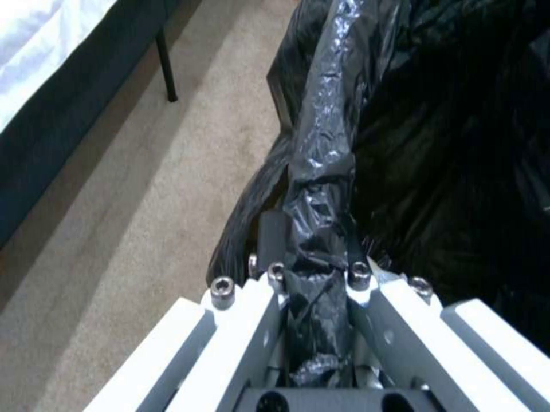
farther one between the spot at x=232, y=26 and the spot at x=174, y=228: spot at x=232, y=26
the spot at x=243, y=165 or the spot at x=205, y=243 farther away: spot at x=243, y=165
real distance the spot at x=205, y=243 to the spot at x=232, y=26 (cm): 69.6
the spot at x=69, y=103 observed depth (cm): 43.9
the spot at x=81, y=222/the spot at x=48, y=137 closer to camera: spot at x=48, y=137
